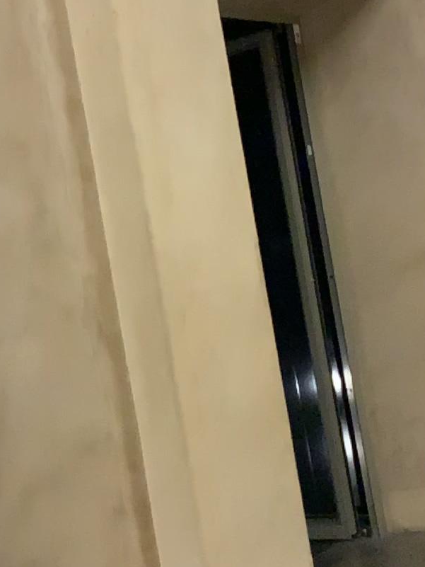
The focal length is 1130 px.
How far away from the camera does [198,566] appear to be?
10.7 feet

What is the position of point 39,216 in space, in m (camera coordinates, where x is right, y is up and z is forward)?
(-0.51, 0.20, 3.31)

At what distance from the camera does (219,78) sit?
3.58 metres

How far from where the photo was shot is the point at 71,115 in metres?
3.26

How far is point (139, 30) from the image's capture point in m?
3.32

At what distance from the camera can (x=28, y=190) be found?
331 cm

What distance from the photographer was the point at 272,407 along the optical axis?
11.7 feet

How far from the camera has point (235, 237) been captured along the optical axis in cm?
355

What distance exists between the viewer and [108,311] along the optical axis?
3.28 metres

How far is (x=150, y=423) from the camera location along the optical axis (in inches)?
128
